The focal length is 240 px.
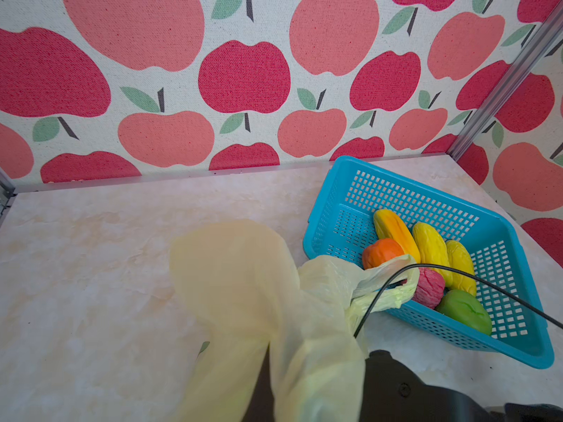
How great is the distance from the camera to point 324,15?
0.429 m

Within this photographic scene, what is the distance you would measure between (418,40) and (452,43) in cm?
9.5

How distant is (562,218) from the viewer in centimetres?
57.3

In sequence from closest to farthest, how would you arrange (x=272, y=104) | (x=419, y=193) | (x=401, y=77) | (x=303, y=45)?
(x=303, y=45) < (x=419, y=193) < (x=272, y=104) < (x=401, y=77)

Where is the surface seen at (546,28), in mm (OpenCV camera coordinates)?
(620, -398, 537)

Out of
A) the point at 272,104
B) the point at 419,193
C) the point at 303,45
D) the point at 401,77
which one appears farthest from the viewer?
the point at 401,77

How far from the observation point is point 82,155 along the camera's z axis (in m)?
0.490

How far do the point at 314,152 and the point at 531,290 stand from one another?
0.492 metres

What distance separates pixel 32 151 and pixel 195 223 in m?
0.335

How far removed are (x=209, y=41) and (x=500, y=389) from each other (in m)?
0.715

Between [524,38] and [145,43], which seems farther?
[524,38]

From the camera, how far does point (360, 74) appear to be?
0.527 metres

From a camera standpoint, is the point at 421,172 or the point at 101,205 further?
the point at 421,172

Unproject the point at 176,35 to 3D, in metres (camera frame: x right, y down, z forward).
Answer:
(-0.174, -0.274, 0.391)

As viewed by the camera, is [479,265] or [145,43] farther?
[479,265]

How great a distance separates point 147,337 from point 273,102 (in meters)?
0.467

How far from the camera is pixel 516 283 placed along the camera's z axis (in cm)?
38.1

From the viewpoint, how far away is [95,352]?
1.088ft

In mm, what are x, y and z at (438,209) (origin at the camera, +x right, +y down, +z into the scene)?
(328, -3, 490)

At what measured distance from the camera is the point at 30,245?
408 millimetres

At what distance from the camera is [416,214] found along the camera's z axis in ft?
1.686

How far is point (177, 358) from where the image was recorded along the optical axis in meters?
0.340

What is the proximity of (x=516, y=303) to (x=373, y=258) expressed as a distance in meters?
0.226
